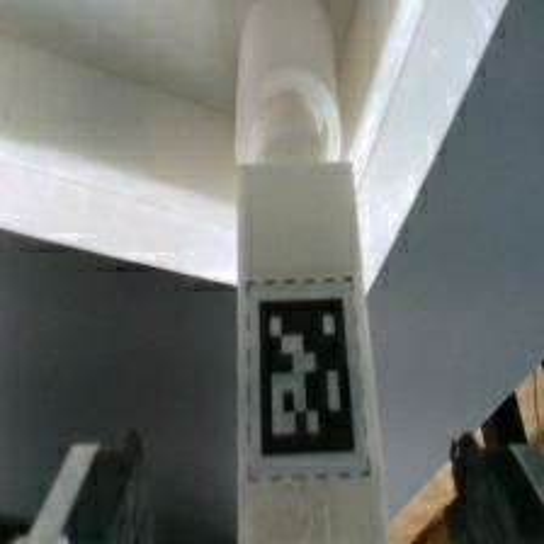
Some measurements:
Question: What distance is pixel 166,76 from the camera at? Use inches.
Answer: I'd estimate 5.5 in.

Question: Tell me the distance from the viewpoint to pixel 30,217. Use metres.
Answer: Pixel 30,217 sits about 0.134 m away.

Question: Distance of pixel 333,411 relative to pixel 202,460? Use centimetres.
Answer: Estimated: 24.6 cm.

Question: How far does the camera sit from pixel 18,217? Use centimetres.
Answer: Roughly 13.4 cm from the viewpoint.

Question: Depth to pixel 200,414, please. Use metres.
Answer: 0.272 m from the camera.

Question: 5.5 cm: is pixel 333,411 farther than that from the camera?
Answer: Yes

